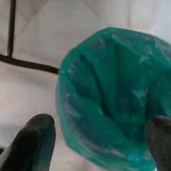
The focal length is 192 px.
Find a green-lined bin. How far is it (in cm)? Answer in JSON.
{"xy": [124, 99], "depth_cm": 58.2}
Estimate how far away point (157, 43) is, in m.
0.387
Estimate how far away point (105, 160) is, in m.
0.371
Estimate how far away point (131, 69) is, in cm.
44.4
